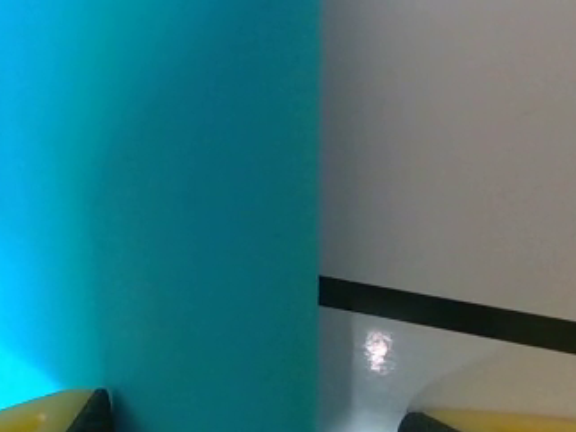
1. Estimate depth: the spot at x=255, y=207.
7.6 centimetres
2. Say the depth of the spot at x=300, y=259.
7.7 centimetres
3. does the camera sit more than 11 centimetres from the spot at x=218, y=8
no
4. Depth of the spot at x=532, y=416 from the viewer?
7.7 centimetres
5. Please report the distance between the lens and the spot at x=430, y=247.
7.3 centimetres
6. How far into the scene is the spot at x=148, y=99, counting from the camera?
7.6 centimetres
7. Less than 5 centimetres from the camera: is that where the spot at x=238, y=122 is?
no
